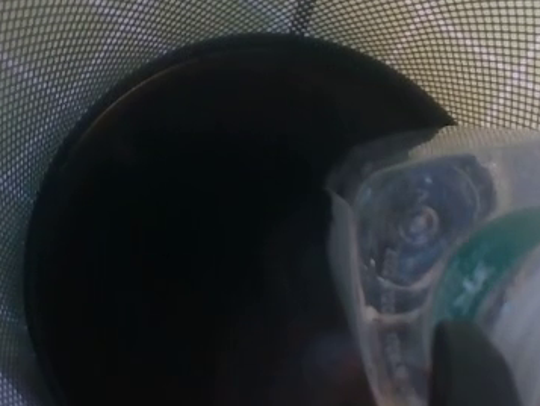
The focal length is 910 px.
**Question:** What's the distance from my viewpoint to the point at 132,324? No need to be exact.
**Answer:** roughly 34 cm

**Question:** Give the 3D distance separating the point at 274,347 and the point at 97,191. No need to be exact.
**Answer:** roughly 9 cm

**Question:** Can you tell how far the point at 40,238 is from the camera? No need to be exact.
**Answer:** roughly 33 cm

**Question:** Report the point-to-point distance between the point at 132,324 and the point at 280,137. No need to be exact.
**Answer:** roughly 9 cm

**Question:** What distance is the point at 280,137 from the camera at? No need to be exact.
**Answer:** roughly 33 cm

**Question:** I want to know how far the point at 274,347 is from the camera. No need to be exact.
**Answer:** roughly 34 cm

